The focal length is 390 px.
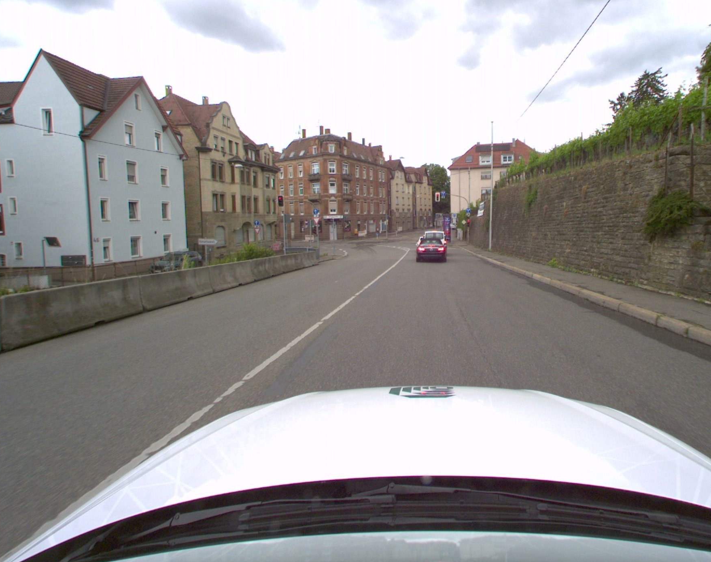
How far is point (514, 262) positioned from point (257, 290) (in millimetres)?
12519

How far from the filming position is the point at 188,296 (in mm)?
11547

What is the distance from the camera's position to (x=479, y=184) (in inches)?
2638

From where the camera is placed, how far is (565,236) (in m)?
14.3

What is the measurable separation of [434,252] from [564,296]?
1291 centimetres

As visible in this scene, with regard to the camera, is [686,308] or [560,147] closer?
[686,308]

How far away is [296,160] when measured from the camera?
7533cm

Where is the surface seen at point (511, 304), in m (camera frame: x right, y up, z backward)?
(3.43, -0.52, -8.25)

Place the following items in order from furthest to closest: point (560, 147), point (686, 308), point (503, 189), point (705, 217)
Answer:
1. point (503, 189)
2. point (560, 147)
3. point (705, 217)
4. point (686, 308)

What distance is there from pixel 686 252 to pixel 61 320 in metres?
12.2

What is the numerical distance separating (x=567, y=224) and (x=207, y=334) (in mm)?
13363

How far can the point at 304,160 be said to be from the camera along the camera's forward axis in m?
73.9

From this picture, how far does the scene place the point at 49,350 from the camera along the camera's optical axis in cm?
668

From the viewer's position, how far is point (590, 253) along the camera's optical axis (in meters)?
11.9

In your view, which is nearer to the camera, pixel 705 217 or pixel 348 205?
pixel 705 217

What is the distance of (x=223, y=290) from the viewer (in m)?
13.0

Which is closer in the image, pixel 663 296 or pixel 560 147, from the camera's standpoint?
pixel 663 296

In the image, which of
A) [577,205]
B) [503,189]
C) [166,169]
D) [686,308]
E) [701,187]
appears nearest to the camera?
[686,308]

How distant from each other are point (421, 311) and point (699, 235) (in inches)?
230

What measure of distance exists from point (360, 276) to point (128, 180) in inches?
1003

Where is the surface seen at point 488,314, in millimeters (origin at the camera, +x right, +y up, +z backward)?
(2560, -629, -7284)

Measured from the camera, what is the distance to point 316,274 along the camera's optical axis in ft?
56.4

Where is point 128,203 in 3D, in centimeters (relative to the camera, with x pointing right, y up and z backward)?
(-1683, 600, -3233)
